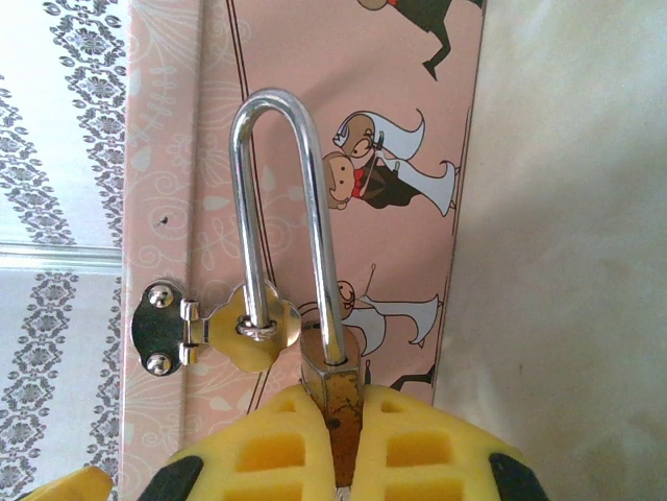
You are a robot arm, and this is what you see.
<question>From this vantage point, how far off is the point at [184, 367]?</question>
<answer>Looks like 109 millimeters.</answer>
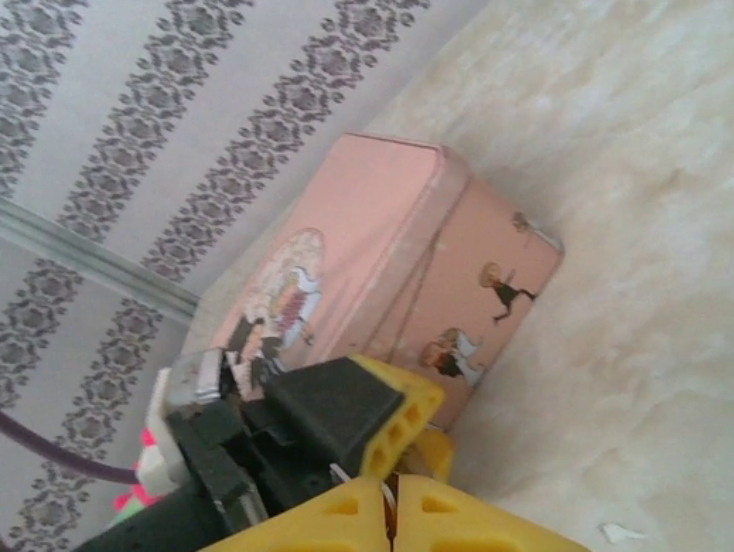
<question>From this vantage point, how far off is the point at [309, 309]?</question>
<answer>Looks like 288 millimeters.</answer>
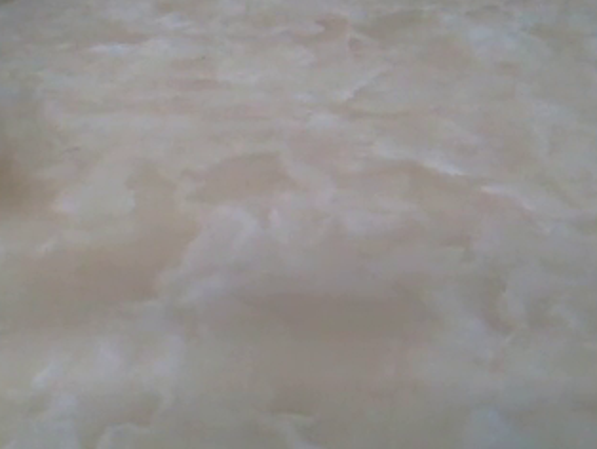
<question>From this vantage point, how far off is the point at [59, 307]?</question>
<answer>Looks like 223 millimeters.</answer>
